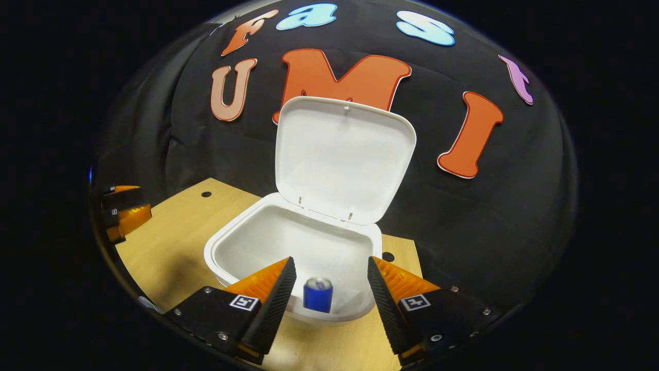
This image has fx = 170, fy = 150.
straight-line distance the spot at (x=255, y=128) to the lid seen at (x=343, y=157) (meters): 0.413
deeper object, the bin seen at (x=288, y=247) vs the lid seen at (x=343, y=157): bin
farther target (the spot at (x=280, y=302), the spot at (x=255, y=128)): spot at (x=255, y=128)
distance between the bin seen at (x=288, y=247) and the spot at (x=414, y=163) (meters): 0.410
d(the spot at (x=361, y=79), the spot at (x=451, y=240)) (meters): 0.701
